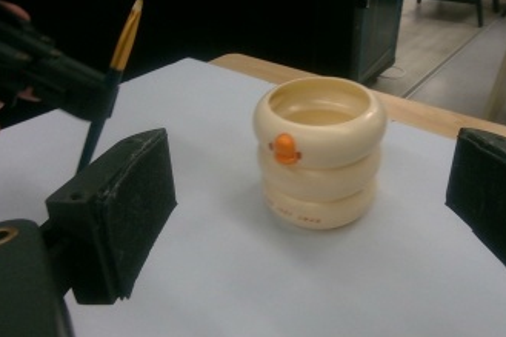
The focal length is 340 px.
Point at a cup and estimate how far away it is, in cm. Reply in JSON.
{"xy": [320, 114], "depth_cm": 29.5}
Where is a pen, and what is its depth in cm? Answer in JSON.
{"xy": [128, 36], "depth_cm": 18.4}
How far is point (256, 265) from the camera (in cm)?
25.6
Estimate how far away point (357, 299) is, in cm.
23.1
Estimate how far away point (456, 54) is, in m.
2.358
